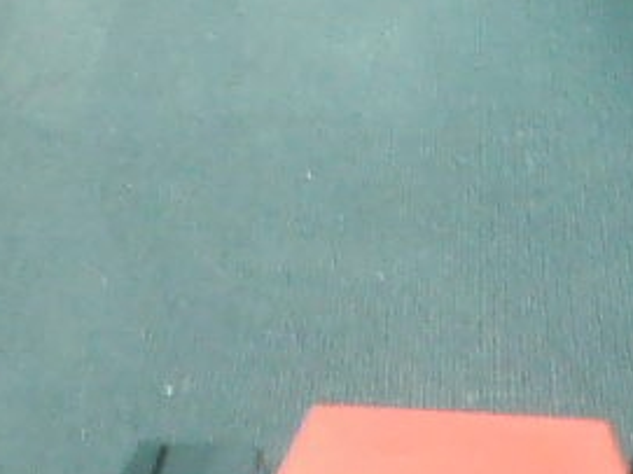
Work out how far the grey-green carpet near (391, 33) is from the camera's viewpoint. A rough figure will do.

55 cm

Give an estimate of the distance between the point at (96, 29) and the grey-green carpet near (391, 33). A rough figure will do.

14 cm

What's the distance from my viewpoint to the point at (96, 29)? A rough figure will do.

57 cm

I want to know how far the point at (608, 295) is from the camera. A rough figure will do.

42 cm

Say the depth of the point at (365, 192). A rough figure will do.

47 cm

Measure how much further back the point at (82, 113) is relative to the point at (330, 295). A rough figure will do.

9 cm

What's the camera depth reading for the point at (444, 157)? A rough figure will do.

48 cm

